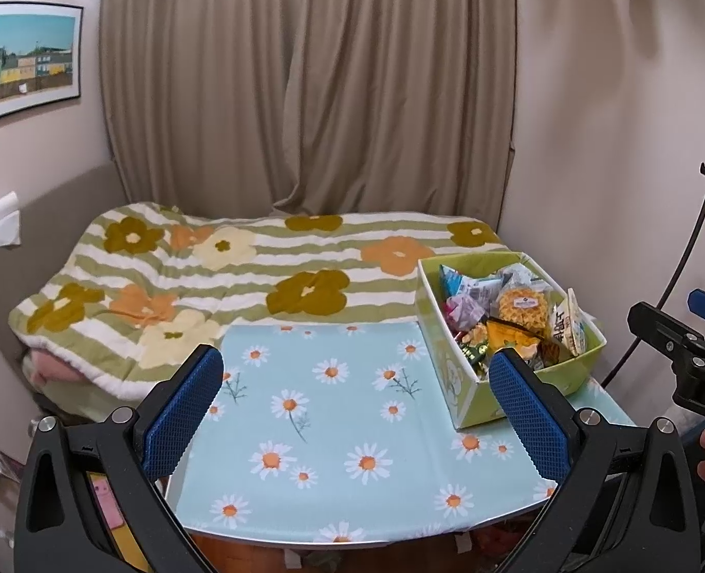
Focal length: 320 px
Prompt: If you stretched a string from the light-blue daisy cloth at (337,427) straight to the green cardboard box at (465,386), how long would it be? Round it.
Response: Approximately 8 inches.

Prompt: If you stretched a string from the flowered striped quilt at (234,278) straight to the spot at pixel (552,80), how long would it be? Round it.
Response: Approximately 61 inches.

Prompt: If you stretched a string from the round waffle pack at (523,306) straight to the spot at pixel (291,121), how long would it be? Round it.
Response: Approximately 49 inches.

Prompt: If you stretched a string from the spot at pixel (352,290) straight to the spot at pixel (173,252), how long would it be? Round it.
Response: Approximately 32 inches.

